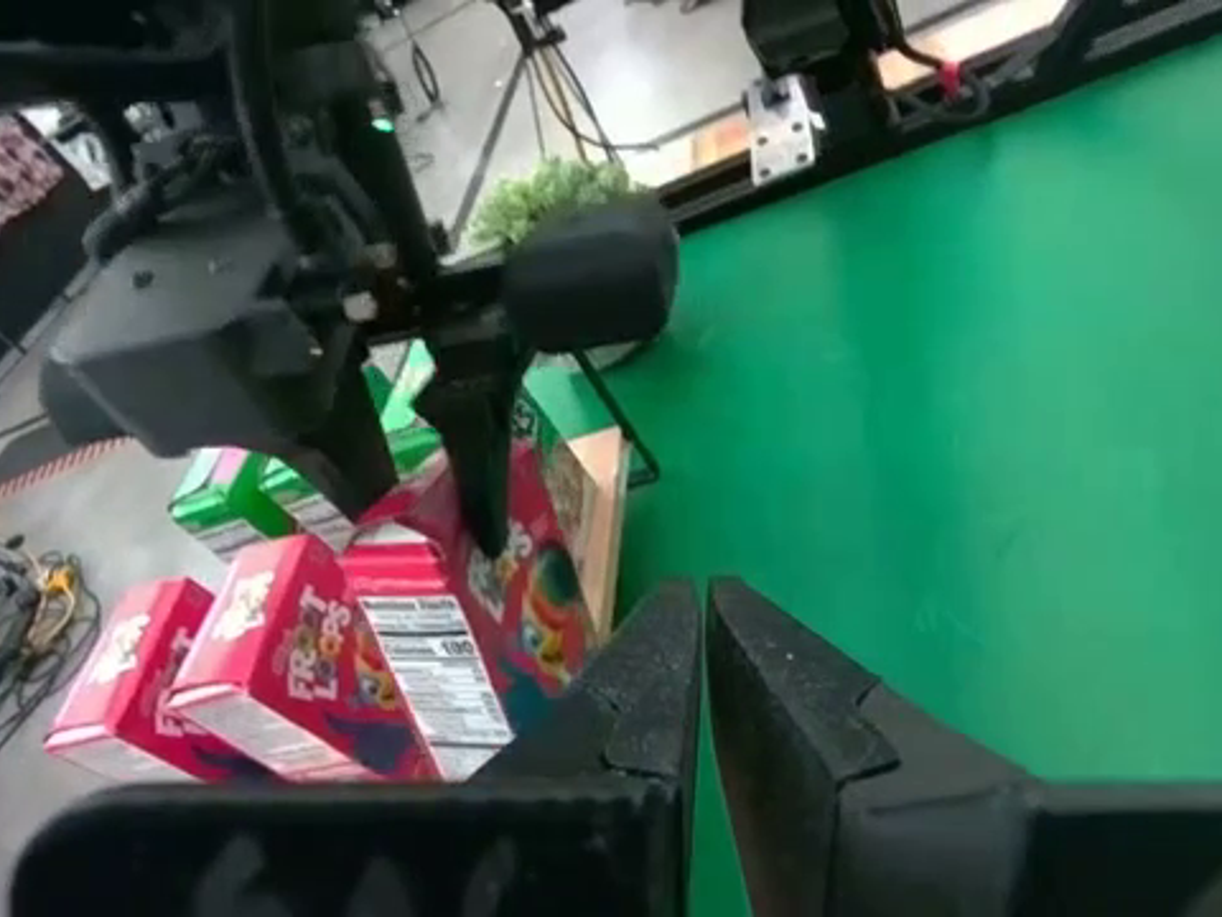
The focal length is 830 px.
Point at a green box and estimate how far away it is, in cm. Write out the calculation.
Position in the image: (220, 508)
Opposite edges: (177, 522), (258, 486)
Size in pixels = √((258 - 177)² + (522 - 486)²) = 89 px
Actual size ≈ 4.3 cm
Depth = focal length × actual size / size in pixels = 830 × 4.3 / 89 = 40.1 cm
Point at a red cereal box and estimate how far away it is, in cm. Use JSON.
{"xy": [479, 622], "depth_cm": 25.7}
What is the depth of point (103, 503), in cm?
294.1
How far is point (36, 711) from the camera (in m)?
2.243
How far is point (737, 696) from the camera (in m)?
0.084
